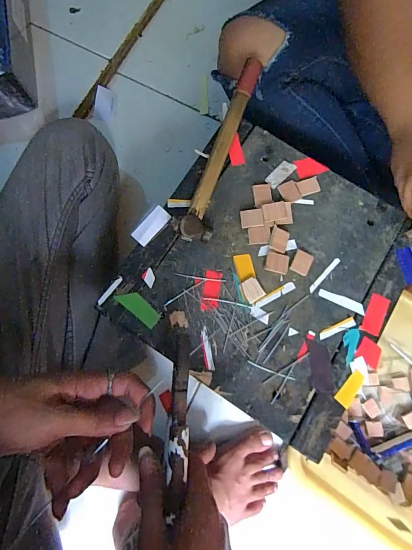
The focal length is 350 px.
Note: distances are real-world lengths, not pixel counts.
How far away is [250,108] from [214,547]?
0.45 meters

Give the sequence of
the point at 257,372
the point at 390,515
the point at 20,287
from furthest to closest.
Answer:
the point at 390,515 > the point at 20,287 > the point at 257,372

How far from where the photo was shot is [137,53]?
620 mm

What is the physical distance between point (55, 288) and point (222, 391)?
257 millimetres

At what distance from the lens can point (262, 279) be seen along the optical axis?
0.39 meters

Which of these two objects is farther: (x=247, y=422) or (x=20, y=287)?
(x=247, y=422)

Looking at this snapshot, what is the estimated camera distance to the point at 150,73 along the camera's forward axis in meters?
0.62

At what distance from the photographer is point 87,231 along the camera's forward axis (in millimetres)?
481

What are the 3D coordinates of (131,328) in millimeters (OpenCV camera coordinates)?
(-78, 49, 380)

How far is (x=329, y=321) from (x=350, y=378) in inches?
2.32

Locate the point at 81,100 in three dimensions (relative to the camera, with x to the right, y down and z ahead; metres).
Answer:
(-0.229, -0.327, 0.599)

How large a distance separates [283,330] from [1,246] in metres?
0.36

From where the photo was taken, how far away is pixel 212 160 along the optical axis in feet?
1.25

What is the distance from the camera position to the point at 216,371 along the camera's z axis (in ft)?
1.24

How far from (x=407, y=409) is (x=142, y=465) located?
0.44m

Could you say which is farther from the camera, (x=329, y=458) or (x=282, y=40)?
(x=329, y=458)

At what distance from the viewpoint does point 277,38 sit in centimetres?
40.3

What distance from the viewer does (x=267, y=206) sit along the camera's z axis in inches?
15.18

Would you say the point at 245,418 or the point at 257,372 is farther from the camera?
the point at 245,418

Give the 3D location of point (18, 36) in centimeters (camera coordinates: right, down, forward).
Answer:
(-33.0, -42.4, 55.2)

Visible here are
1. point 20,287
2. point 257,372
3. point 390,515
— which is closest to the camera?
point 257,372

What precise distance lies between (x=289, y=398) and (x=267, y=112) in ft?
1.15

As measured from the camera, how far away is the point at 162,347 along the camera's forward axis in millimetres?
379
